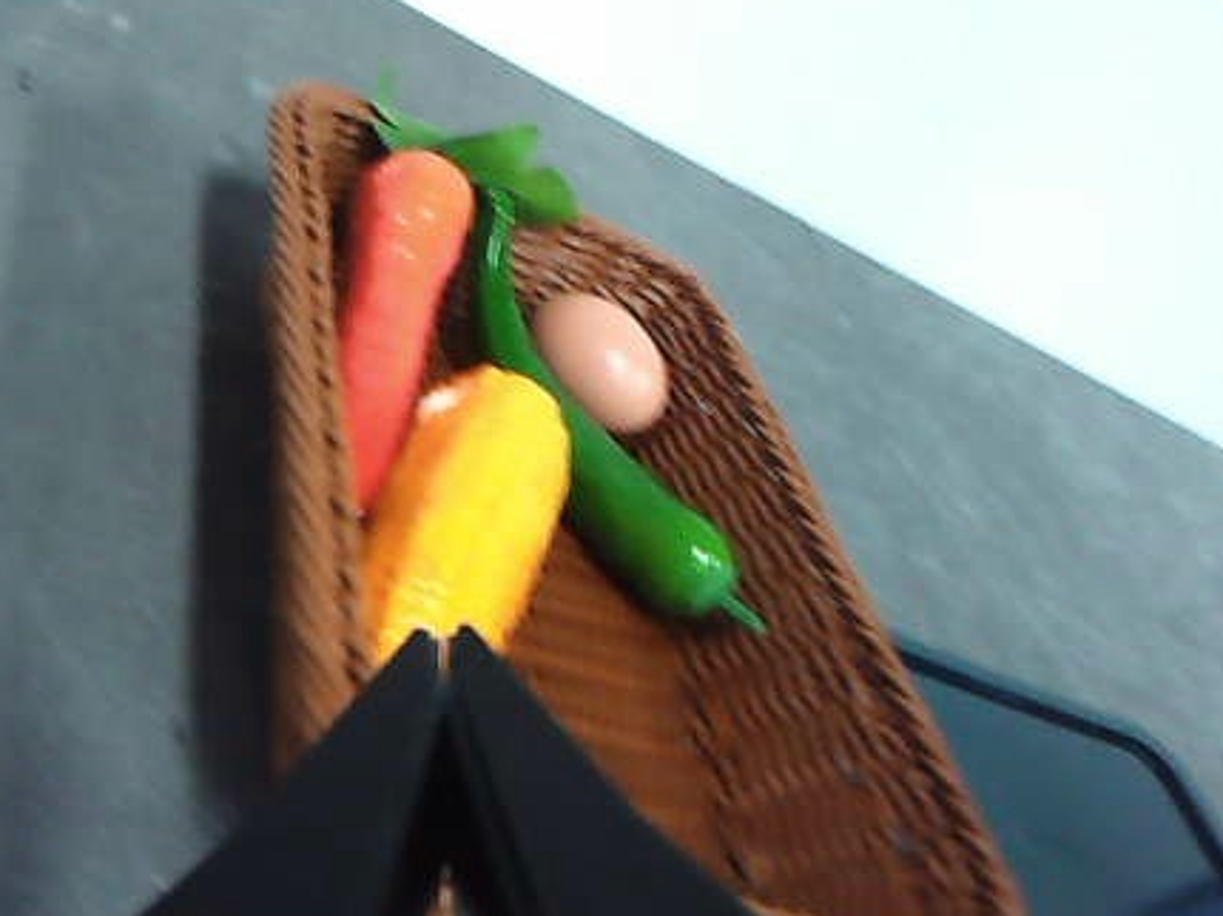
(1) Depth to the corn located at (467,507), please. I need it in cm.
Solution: 31.9 centimeters
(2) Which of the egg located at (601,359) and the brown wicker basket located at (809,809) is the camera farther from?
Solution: the egg
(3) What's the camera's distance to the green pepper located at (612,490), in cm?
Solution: 40.9 centimeters
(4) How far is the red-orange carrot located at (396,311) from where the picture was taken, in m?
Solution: 0.386 meters
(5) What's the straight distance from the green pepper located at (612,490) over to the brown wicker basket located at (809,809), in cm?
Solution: 10.8 centimeters
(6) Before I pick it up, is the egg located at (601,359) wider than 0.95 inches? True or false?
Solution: true
